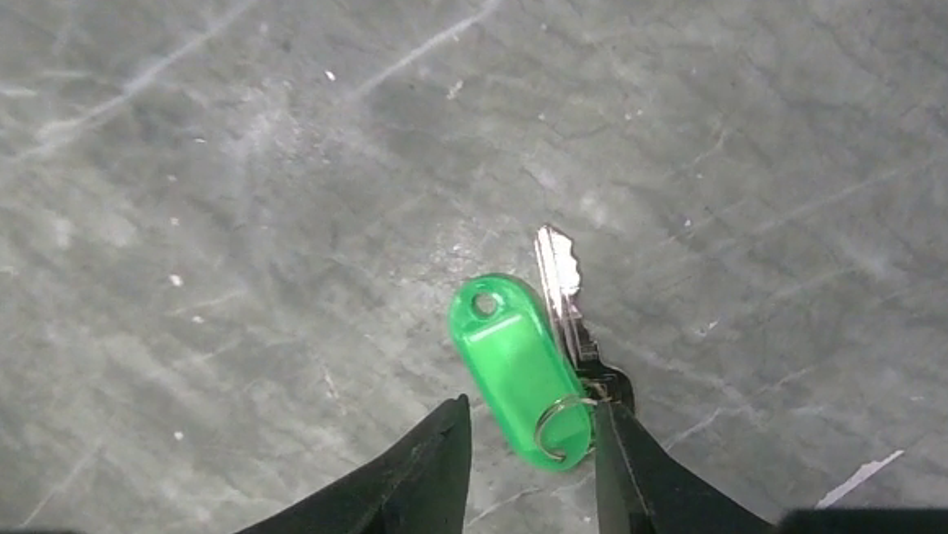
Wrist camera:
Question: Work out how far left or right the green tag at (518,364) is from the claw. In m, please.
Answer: Lining my fingers up with the green tag at (518,364) takes a sideways move of 0.004 metres left.

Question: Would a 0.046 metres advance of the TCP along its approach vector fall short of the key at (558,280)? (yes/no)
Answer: No

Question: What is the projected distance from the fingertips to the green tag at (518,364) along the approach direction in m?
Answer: In the pointing direction, the distance still to close between the jaws and the green tag at (518,364) is 0.016 metres.

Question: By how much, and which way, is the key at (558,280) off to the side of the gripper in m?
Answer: The sideways correction needed to align the end effector with the key at (558,280) is 0.005 metres right.

